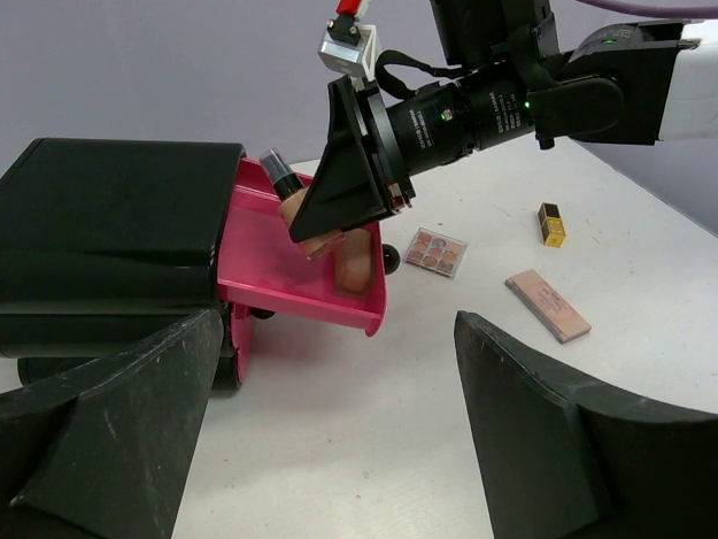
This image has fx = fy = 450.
For this image, is the spot at (x=83, y=140) less than 76 cm away from the camera?
A. Yes B. No
A
Give me the depth of the spot at (x=616, y=326).
A. 55 cm B. 95 cm C. 164 cm D. 32 cm
A
Find the real distance, not the image one, between the spot at (x=695, y=218) and the spot at (x=83, y=140).
A. 90 cm B. 380 cm C. 185 cm D. 44 cm
A
Estimate how far from the lens the spot at (x=51, y=128) is.
A. 55 cm B. 13 cm C. 27 cm
A
Looking at this photo, what's the depth of the spot at (x=695, y=218)?
A. 77 cm B. 108 cm C. 54 cm
A
Please compare the spot at (x=241, y=153) and the spot at (x=94, y=398) and say which is nearer to the camera.
A. the spot at (x=94, y=398) B. the spot at (x=241, y=153)
A
